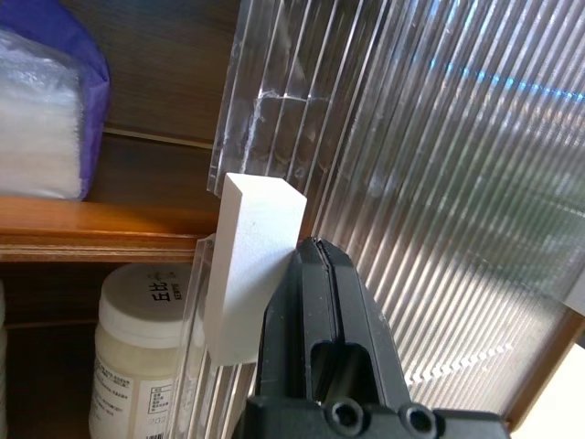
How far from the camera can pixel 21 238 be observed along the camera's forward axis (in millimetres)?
143

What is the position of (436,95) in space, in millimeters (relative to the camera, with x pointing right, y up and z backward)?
(55, 48, -138)

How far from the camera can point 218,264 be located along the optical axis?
10.0 cm

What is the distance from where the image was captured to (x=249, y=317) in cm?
10.0

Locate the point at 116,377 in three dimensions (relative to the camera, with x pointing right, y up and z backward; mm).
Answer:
(-116, -103, -235)

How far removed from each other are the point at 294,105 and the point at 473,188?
0.11m

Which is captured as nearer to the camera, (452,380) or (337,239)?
(337,239)

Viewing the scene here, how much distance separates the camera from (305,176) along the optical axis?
0.407 feet

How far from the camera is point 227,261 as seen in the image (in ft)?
0.31

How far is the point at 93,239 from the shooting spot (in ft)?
0.49

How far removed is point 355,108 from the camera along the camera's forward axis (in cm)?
12.1

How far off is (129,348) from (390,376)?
211 mm

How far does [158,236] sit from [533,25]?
179 millimetres

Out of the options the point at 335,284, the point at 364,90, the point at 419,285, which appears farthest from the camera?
the point at 419,285

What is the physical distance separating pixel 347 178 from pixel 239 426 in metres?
0.09

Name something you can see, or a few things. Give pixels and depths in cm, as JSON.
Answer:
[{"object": "little white door handle", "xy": [252, 266], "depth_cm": 9.6}]

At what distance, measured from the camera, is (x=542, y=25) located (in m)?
0.15

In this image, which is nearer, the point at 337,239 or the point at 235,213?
the point at 235,213
